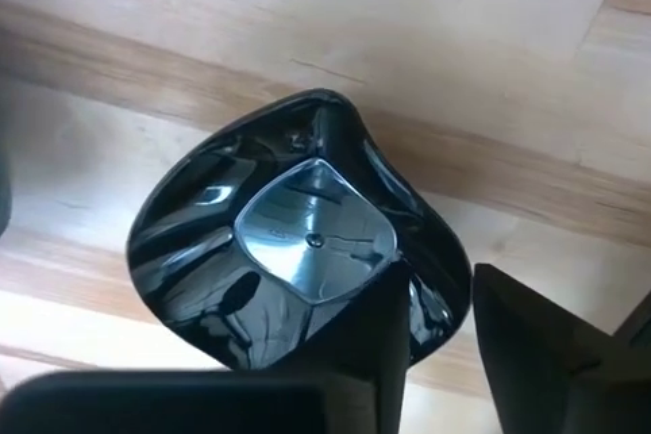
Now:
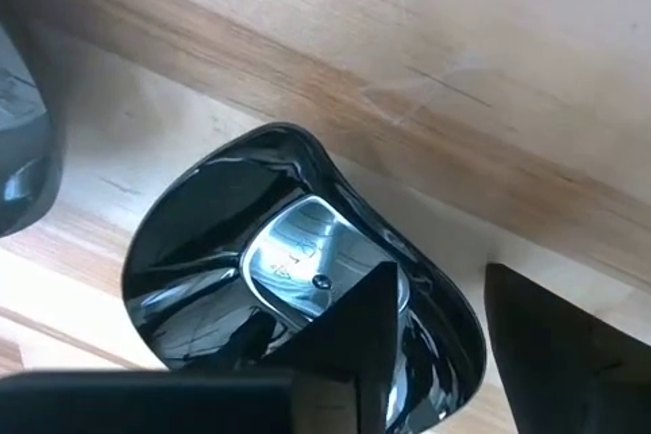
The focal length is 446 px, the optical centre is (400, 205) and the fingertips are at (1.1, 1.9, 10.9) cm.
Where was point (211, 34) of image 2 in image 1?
[123, 56]
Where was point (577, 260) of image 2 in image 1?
[470, 201]
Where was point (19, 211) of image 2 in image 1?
out of view
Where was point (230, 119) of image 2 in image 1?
[156, 128]
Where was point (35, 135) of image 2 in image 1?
out of view
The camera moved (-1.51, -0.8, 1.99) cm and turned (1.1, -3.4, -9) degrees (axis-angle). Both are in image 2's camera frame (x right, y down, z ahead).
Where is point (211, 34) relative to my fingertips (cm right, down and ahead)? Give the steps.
In image 1: (123, 56)
Lens distortion: small
Without the rotation = (123, 56) rotated by (-1.1, 3.4, 9) degrees = (185, 32)
Parallax in x = 185 - 211 = -26 px
Pixels from centre = 185 - 400 = -215 px
Depth = (focal length × move right - pixels from centre × move ahead) / parallax = (446 × (-1.51) - (-215) × 1.99) / (-26) = (-673.46 - (-427.85)) / (-26) = -245.61 / (-26) = 9.4 cm
Right of the camera = (x - centre x) × depth / focal length = (211 - 400) × 9.4 / 446 = -4.0 cm
Down from the camera = (y - centre y) × depth / focal length = (34 - 205) × 9.4 / 446 = -3.6 cm
Offset = (right, down, depth) - fingertips = (-4.0, -3.6, 9.4) - (1.1, 1.9, 10.9) = (-5.1, -5.5, -1.5) cm
Between the fingers? no
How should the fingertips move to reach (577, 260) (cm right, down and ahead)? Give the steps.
In image 1: (470, 201)
Lens distortion: small
Without the rotation = (470, 201) rotated by (-1.1, 3.4, 9) degrees = (496, 223)
Parallax in x = 496 - 577 = -81 px
Pixels from centre = 496 - 400 = 96 px
Depth = (focal length × move right - pixels from centre × move ahead) / parallax = (446 × (-1.51) - 96 × 1.99) / (-81) = (-673.46 - 191.04) / (-81) = -864.5 / (-81) = 10.7 cm
Right of the camera = (x - centre x) × depth / focal length = (577 - 400) × 10.7 / 446 = 4.2 cm
Down from the camera = (y - centre y) × depth / focal length = (260 - 205) × 10.7 / 446 = 1.3 cm
Offset = (right, down, depth) - fingertips = (4.2, 1.3, 10.7) - (1.1, 1.9, 10.9) = (3.1, -0.6, -0.2) cm
Between the fingers? maybe
